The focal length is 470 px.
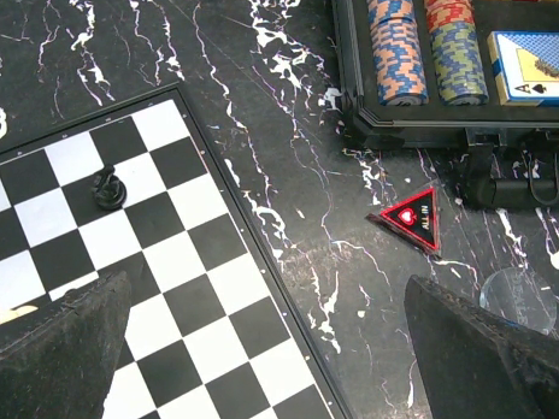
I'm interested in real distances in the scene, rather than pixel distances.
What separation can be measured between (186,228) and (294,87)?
0.17 m

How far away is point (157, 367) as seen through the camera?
32.3cm

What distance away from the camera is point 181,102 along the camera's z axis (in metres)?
0.39

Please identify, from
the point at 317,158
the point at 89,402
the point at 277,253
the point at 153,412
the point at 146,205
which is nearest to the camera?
the point at 89,402

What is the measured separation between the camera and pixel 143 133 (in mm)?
377

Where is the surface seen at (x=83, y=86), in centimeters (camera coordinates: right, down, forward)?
(-16.8, -10.6, 40.5)

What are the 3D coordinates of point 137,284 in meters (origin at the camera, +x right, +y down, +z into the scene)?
(-0.103, 0.055, 0.339)

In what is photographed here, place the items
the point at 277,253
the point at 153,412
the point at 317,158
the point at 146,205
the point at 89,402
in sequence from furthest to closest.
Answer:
1. the point at 317,158
2. the point at 277,253
3. the point at 146,205
4. the point at 153,412
5. the point at 89,402

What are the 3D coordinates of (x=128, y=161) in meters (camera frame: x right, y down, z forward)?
(-0.118, -0.037, 0.367)

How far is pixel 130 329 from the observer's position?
0.33 m

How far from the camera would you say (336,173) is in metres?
0.41

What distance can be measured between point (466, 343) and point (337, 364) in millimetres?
273

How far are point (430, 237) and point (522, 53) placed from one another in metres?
0.17

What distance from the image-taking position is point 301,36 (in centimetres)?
45.0

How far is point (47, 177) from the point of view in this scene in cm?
35.5

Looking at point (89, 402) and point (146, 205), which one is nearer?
point (89, 402)

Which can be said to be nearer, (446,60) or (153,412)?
(153,412)

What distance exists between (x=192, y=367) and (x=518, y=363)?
0.28 metres

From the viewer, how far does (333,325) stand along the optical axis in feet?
1.22

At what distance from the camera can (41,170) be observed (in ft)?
1.17

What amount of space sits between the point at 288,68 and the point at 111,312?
0.35m

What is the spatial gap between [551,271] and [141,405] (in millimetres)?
354

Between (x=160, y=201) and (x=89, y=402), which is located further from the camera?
(x=160, y=201)
